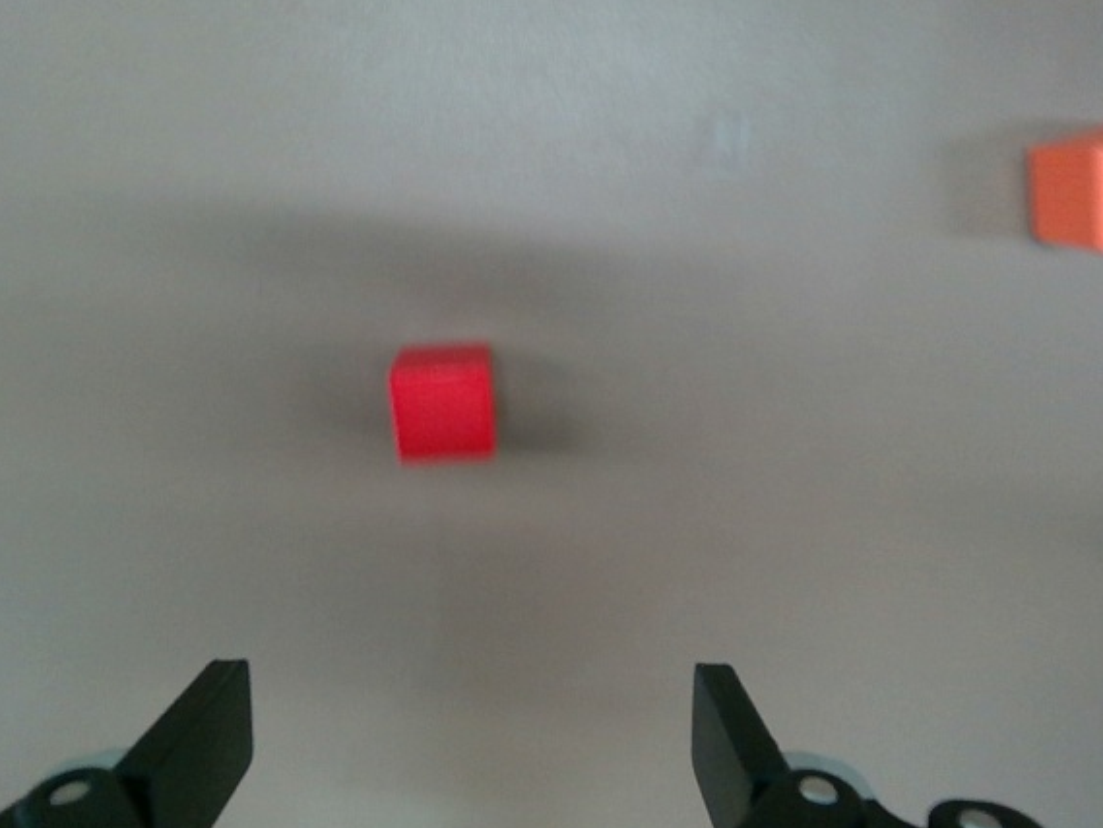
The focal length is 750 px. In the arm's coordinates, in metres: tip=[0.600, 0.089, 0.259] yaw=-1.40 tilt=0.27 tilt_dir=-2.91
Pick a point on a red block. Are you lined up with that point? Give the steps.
Red block: pixel (441, 382)
Where the gripper would land: (493, 350)
Gap right in the image ≈ -0.026 m
Gap up in the image ≈ -0.009 m
Image right, in the arm's axes = (cos(yaw), sin(yaw)) = (cos(-1.40), sin(-1.40)) = (0.170, -0.985)
Image up, in the arm's axes = (-sin(yaw), cos(yaw)) = (0.985, 0.170)
Move = gap right * image right + gap up * image up = -0.026 * (0.170, -0.985) + (-0.009) * (0.985, 0.170) = (-0.013, 0.024) m
Target = tip + move = (0.600, 0.089) + (-0.013, 0.024) = (0.587, 0.113) m
Distance to move = sqrt((-0.013)^2 + 0.024^2) = 0.027 m
Lined up (within 0.02 m)? 0.027 >= 0.02, so no
